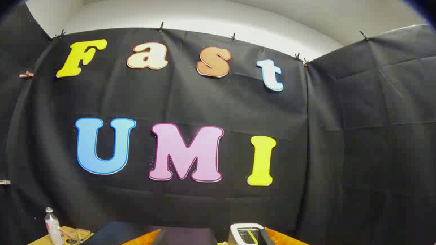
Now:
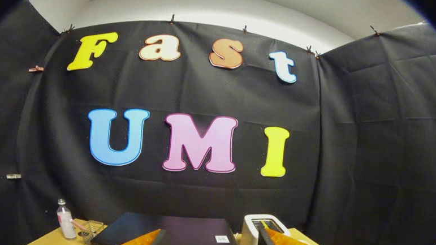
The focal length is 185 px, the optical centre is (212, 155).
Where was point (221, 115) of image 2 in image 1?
[208, 124]
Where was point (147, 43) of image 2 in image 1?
[135, 51]
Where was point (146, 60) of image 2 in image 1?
[133, 69]
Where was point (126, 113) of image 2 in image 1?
[113, 122]
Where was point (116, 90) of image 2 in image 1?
[103, 99]
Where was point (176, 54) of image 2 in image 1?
[164, 63]
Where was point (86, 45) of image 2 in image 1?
[75, 52]
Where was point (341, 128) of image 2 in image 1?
[329, 136]
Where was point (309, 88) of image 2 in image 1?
[296, 96]
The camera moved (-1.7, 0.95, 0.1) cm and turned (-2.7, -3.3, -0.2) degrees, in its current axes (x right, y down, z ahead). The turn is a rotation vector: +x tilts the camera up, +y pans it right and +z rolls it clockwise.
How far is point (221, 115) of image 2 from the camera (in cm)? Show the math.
In image 1: (208, 124)
Lens distortion: too large to triangulate
Depth by eye ≈ 91.9 cm
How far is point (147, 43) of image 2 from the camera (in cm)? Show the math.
In image 1: (135, 51)
Lens distortion: too large to triangulate
Depth by eye ≈ 83.9 cm
